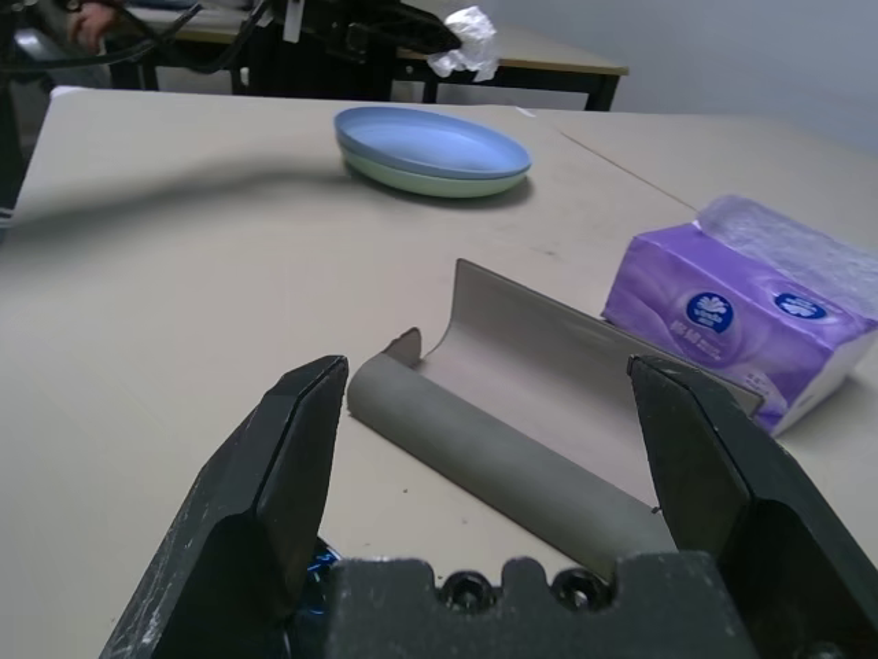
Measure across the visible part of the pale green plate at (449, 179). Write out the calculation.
Real size ≈ 14.3 cm
Edge pixels: (352, 167), (509, 188)
Size in pixels = sqrt((509 - 352)^2 + (188 - 167)^2) = 158 px
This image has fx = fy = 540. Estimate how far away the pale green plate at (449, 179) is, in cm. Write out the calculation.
Distance = focal length * real size / size in pixels = 540 * 14.3 / 158 = 48.9 cm
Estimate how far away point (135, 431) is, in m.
0.22
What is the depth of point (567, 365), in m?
0.27
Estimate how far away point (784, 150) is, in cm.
87.9
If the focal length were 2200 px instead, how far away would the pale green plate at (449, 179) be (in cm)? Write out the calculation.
Distance = focal length * real size / size in pixels = 2200 * 14.3 / 158 = 199.1 cm
